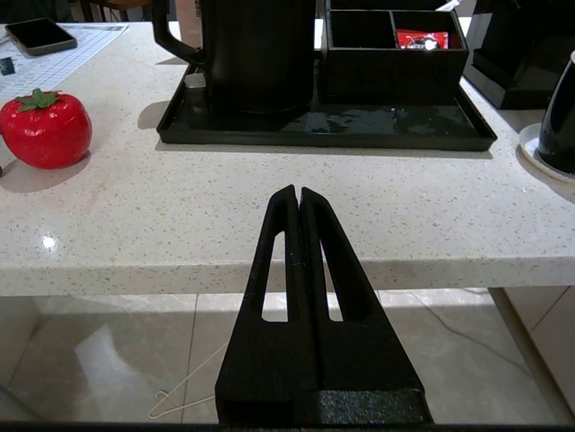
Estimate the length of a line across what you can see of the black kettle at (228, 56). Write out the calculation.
Real size ≈ 16.1 cm
Endpoints: (178, 56), (314, 56)
Size in the image = 314 - 178 = 136 px
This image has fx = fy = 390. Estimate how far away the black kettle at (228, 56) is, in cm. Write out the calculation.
Distance from the camera = focal length · real size / size in the image = 390 · 16.1 / 136 = 46.2 cm
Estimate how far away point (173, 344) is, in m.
1.257
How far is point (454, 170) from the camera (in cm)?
39.0
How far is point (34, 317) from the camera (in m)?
1.305
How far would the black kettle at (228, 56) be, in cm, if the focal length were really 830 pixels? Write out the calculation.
Distance from the camera = focal length · real size / size in the image = 830 · 16.1 / 136 = 98.3 cm
